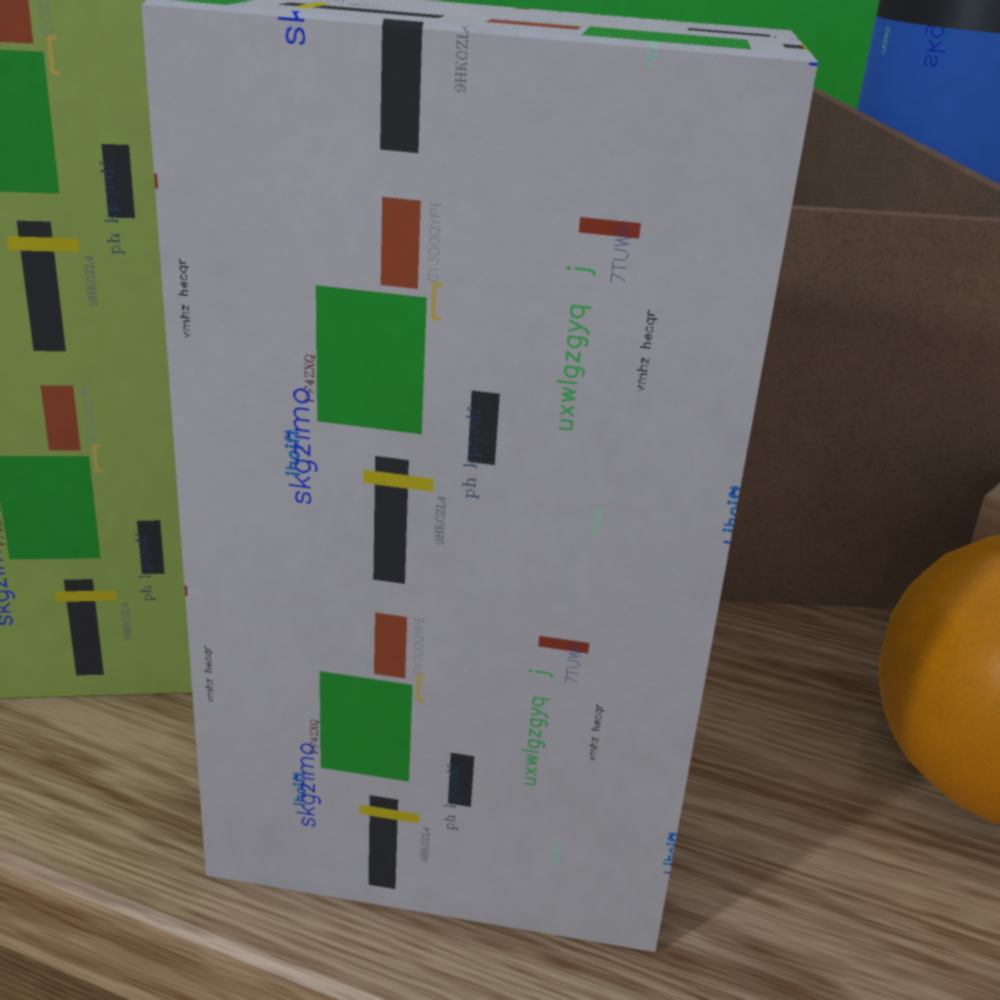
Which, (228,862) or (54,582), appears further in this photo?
(54,582)

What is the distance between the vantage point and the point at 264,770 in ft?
0.73

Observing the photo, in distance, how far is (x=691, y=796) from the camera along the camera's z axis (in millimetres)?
270

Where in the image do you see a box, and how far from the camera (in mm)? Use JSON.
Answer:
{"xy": [461, 431], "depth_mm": 182}

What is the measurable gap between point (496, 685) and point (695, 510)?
1.96 inches

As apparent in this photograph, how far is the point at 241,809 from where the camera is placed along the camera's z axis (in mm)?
227

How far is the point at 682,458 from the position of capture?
0.18 m

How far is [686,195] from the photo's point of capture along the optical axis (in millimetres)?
160

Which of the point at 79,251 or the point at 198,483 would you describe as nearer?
the point at 198,483

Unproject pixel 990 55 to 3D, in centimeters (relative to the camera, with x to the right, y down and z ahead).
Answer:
(18.4, -16.6, 42.4)

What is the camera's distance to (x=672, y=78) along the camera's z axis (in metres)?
0.15

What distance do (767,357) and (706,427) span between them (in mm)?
145

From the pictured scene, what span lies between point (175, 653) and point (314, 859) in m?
0.08

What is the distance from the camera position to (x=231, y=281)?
177 mm

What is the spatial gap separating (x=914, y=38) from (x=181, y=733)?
1.219 feet

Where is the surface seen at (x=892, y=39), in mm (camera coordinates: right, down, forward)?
(155, -182, 448)

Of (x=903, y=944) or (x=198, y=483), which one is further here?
(x=903, y=944)

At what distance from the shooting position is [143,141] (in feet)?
0.75
